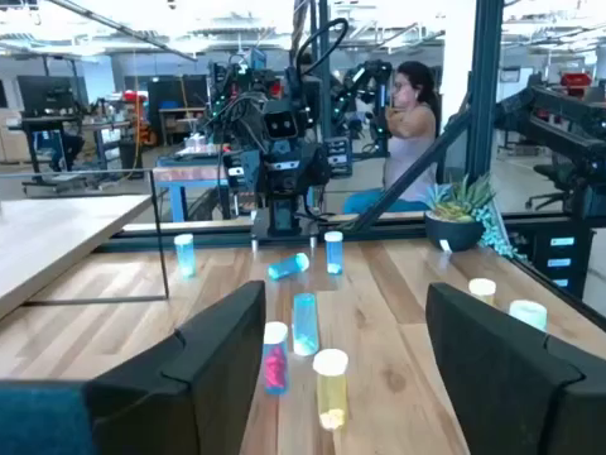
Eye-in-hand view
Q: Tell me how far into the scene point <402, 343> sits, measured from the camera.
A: 43.7 centimeters
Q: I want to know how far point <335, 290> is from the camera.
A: 56.9 centimeters
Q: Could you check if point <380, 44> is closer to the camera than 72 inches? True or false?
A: false
